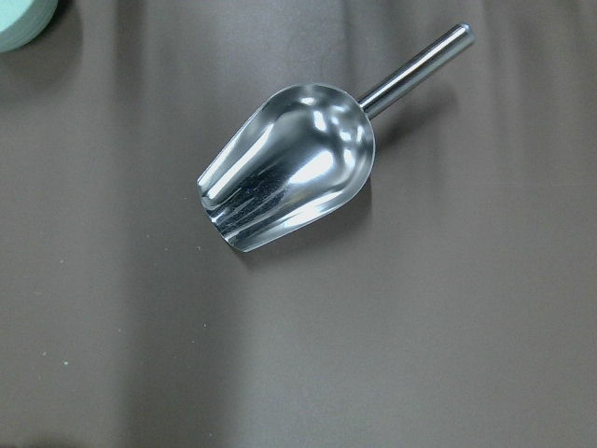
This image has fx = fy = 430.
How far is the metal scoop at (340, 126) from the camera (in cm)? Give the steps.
True size ≈ 7.7 cm
Opposite edges: (299, 85), (373, 159)
Size in the image = √((373 - 299)² + (159 - 85)²) = 105 px
Depth = focal length · true size / size in the image = 430 · 7.7 / 105 = 31.5 cm
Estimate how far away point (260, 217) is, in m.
0.334
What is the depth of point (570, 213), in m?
0.345
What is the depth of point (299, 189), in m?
0.329
